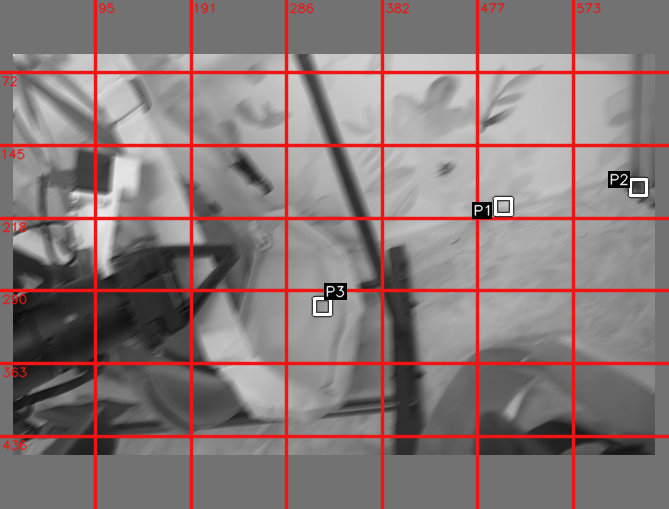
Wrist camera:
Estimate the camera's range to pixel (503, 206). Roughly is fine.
about 62 centimetres

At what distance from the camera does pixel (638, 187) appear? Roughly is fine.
about 59 centimetres

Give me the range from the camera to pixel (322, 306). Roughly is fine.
about 48 centimetres

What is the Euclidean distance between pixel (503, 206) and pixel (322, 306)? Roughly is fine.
about 35 centimetres

